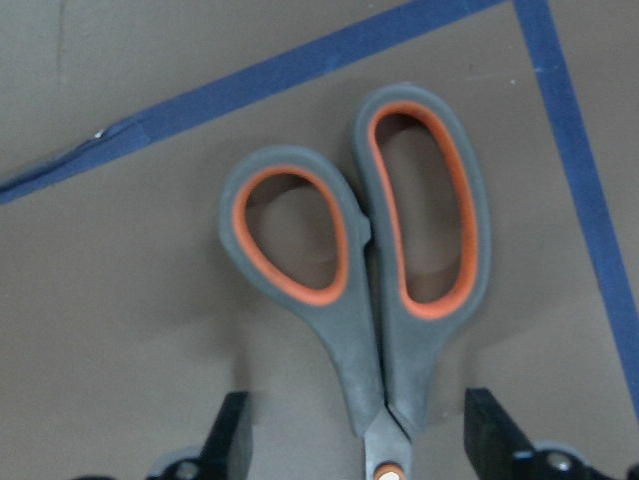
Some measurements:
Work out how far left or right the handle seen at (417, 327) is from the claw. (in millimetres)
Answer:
17 millimetres to the right
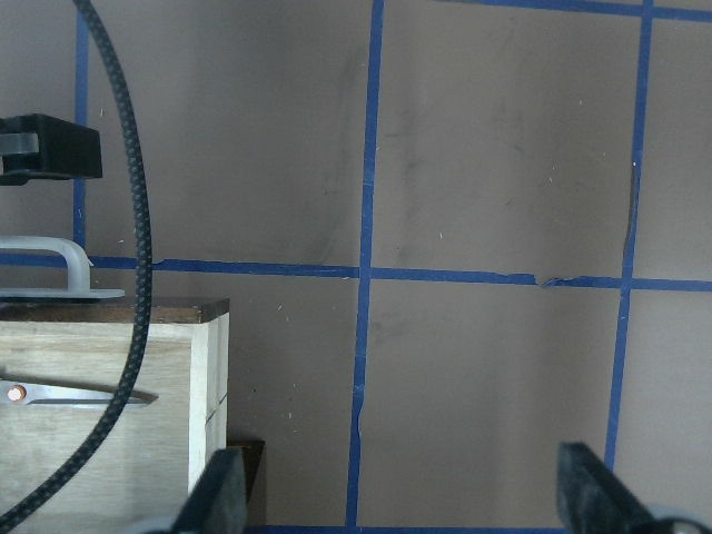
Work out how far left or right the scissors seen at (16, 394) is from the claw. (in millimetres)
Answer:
225 millimetres to the left
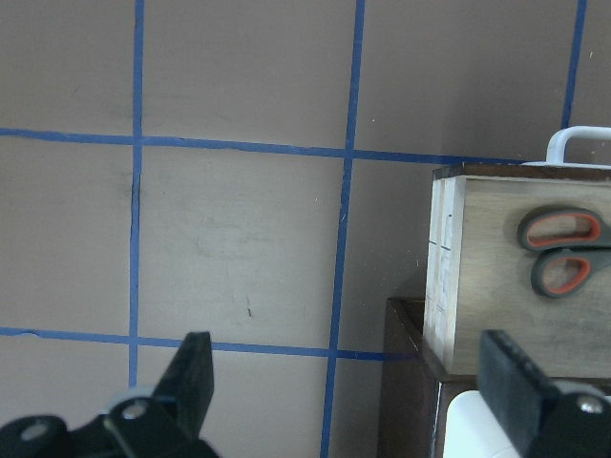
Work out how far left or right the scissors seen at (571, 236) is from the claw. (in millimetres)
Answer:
212 millimetres to the right
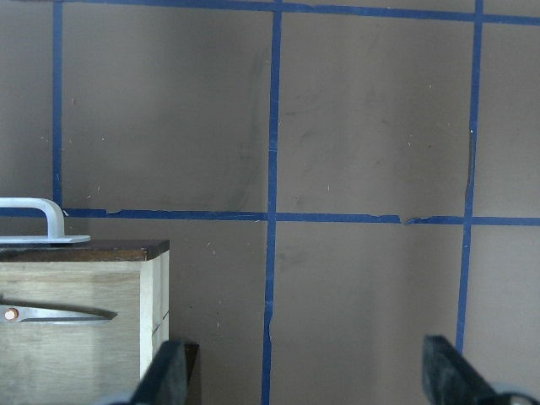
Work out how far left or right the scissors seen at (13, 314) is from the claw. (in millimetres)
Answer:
227 millimetres to the left
